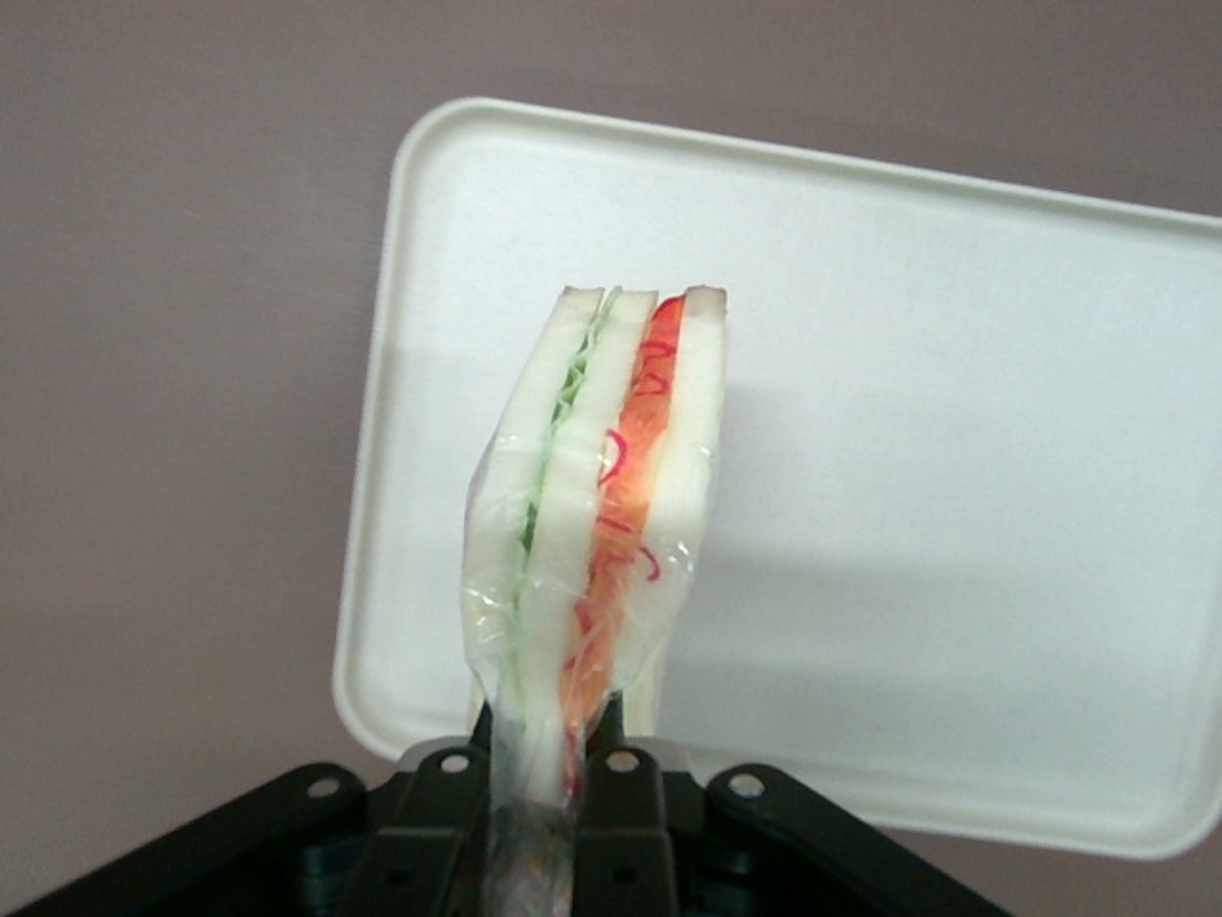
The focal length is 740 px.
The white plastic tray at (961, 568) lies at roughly 0.31 m from the camera.
